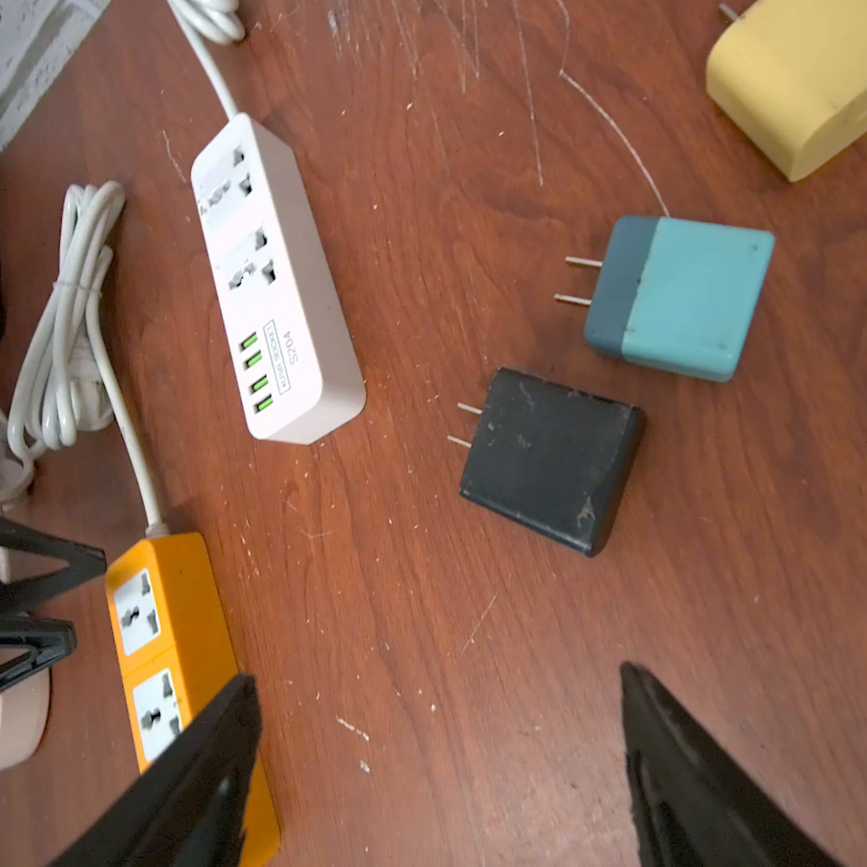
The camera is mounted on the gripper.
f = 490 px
<question>how far from the orange socket strip near <193, 571> are the gripper tips right now
I need it in inches. A rough figure will do. Answer in JSON.</question>
<answer>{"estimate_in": 9}</answer>
<question>How far are you from the black plug near <551, 461>? Measure from the fingertips. I need it in inches. A rough figure will do. Answer in JSON.</question>
<answer>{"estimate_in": 3}</answer>
<question>So if I just push forward from here, do I pass within 2 inches of the white socket strip near <273, 286>? Answer in JSON.</question>
<answer>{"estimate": false}</answer>
<question>Would the gripper have to move left or right to meet the yellow plug near <826, 74>? Answer in JSON.</question>
<answer>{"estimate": "right"}</answer>
<question>How far ahead, along the approach direction, is the yellow plug near <826, 74> from the gripper fingers? I need it in inches. A rough figure will do. Answer in JSON.</question>
<answer>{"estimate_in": 4}</answer>
<question>How far apart are the jaw tips and the teal plug near <678, 297>? I need it in inches. A rough figure will do. Answer in JSON.</question>
<answer>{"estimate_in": 5}</answer>
